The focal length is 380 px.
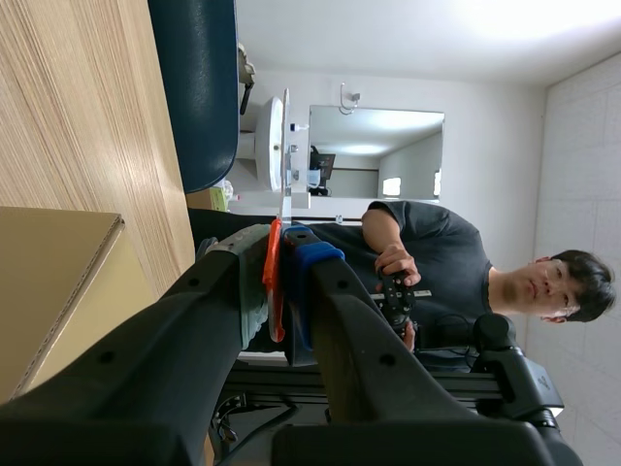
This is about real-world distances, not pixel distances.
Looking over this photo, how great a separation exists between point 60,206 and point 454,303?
39.87 inches

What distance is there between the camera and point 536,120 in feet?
8.706

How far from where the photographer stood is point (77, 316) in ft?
0.443

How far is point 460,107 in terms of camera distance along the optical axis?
8.709 ft

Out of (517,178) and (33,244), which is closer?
(33,244)

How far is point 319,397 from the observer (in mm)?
853

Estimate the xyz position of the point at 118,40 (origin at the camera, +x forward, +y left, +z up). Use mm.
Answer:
(347, 183, 176)

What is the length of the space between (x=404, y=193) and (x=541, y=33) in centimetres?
145.3

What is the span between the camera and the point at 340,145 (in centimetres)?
293.8

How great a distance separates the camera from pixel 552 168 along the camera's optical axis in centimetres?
254.3

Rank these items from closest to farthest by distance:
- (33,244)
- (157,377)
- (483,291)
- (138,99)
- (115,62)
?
(157,377), (33,244), (115,62), (138,99), (483,291)

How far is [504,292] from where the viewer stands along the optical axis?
1056mm

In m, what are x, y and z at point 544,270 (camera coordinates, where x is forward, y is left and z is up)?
(0.988, -0.600, -0.104)

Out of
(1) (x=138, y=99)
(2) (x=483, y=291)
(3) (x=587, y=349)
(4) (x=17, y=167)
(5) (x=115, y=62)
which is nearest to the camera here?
(4) (x=17, y=167)

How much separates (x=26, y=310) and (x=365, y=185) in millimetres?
3016

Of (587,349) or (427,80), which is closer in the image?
(587,349)

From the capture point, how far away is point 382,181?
10.176 feet

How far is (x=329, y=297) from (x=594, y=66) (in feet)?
9.408

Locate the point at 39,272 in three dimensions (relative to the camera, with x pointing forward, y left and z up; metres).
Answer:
(0.133, 0.098, -0.015)

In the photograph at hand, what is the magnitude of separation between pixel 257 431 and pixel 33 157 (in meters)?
0.755

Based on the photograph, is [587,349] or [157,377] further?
[587,349]

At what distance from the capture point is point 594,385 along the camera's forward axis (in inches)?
83.23

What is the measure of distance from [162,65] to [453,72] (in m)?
2.448
